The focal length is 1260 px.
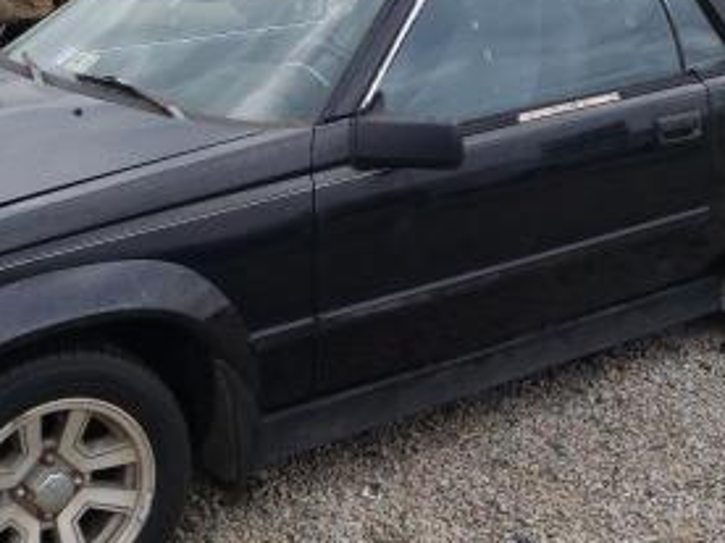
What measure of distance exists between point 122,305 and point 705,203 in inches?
81.7

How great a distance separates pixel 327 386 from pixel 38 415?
2.69 feet

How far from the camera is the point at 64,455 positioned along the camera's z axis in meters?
2.72

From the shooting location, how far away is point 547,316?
12.0 ft

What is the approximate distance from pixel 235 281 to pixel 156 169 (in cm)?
32

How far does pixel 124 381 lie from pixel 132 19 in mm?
1450

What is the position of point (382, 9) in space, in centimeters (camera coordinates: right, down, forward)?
(5, -69, 330)

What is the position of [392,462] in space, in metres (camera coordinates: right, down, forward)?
(0.08, 0.54, 3.58)

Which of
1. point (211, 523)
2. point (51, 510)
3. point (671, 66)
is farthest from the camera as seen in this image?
point (671, 66)

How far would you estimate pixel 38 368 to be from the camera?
257cm

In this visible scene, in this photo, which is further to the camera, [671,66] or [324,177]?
[671,66]

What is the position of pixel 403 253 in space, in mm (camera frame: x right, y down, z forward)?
(100, -47, 3204)

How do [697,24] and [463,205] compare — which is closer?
[463,205]

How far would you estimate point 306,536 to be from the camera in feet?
10.5

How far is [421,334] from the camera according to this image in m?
3.32

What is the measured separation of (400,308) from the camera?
128 inches

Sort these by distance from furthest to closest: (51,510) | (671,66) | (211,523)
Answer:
(671,66), (211,523), (51,510)

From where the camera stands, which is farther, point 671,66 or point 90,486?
point 671,66

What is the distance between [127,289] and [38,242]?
0.70 feet

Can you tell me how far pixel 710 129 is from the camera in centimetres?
394

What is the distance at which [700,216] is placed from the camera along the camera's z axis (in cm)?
399

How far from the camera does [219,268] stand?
9.38ft

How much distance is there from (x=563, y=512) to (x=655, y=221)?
0.98 meters
